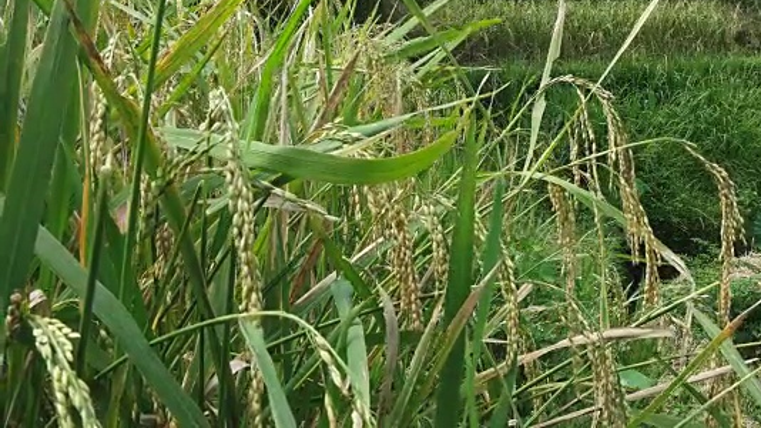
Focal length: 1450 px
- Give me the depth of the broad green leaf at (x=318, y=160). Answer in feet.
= 4.4
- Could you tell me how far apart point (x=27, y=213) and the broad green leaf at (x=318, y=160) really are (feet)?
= 0.9
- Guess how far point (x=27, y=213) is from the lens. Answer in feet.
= 4.3
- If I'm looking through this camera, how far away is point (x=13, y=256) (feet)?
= 4.3
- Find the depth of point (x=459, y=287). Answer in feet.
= 4.4
